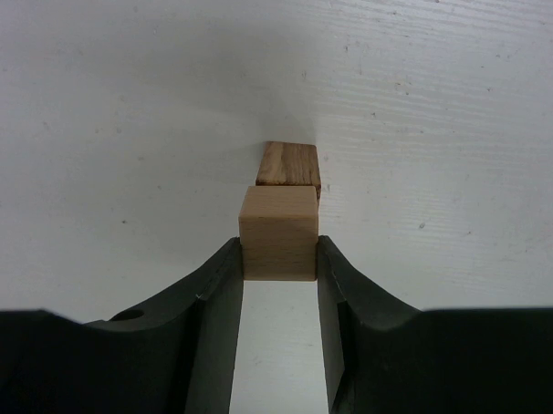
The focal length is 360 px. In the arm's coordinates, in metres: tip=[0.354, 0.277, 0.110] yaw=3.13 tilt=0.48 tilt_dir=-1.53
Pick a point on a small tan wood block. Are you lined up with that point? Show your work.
Small tan wood block: pixel (278, 217)
Going straight down, the gripper lands at: (281, 244)
Offset right in the picture ~ 0.000 m
Offset up in the picture ~ 0.017 m
Picture right, in the arm's axes = (cos(yaw), sin(yaw)) = (cos(3.13), sin(3.13)) = (-1.000, 0.012)
Picture up, in the arm's axes = (-sin(yaw), cos(yaw)) = (-0.012, -1.000)
Move = offset right * picture right + offset up * picture up = 0.000 * (-1.000, 0.012) + 0.017 * (-0.012, -1.000) = (0.000, -0.017) m
New position = tip + move = (0.354, 0.277) + (0.000, -0.017) = (0.354, 0.260) m
Length of the move = sqrt(0.000**2 + (-0.017)**2) = 0.017 m
Lined up (within 0.02 m)? 0.017 < 0.02, so yes
